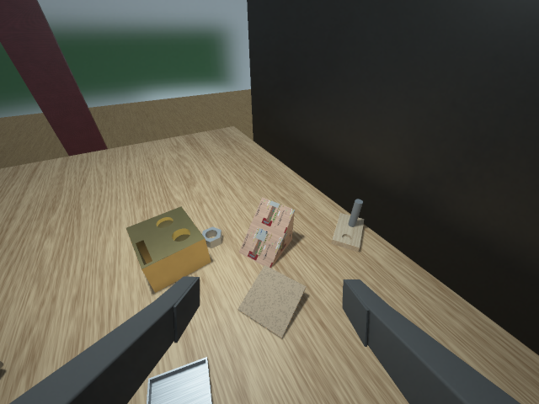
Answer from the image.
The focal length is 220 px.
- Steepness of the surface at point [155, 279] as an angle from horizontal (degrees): 90°
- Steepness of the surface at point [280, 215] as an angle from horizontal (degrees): 44°
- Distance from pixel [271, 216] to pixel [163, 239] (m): 0.200 metres
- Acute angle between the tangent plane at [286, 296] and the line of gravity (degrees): 75°
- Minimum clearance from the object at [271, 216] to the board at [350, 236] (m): 0.083 metres
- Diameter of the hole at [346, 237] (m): 0.019 metres
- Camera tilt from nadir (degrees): 52°
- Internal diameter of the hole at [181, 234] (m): 0.032 metres
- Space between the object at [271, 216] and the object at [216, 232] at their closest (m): 0.045 metres
